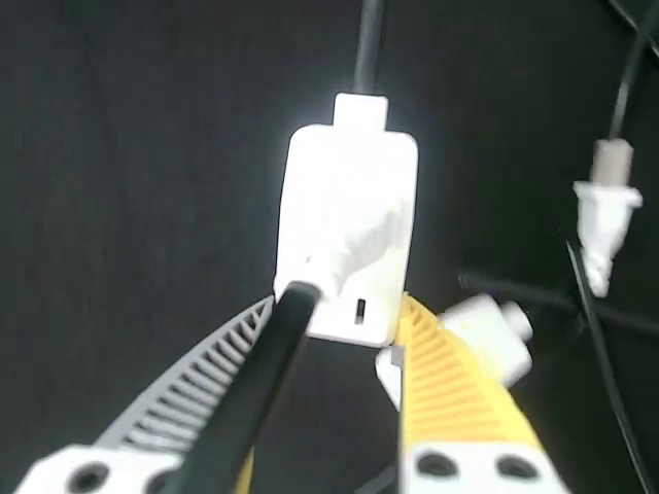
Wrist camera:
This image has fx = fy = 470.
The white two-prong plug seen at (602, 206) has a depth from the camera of 0.167 m.
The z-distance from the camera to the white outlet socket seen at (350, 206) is 0.090 m.
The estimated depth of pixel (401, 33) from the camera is 0.204 m.
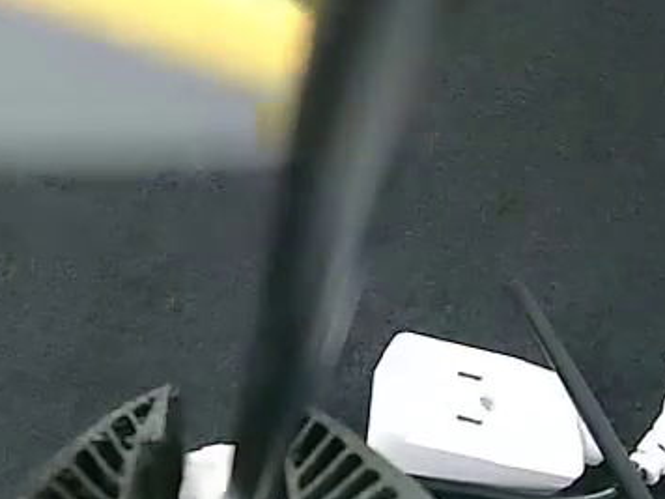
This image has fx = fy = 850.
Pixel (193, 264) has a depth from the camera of 0.261 m.
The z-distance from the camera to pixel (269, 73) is 0.096 m.
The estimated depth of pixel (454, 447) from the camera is 0.194 m.
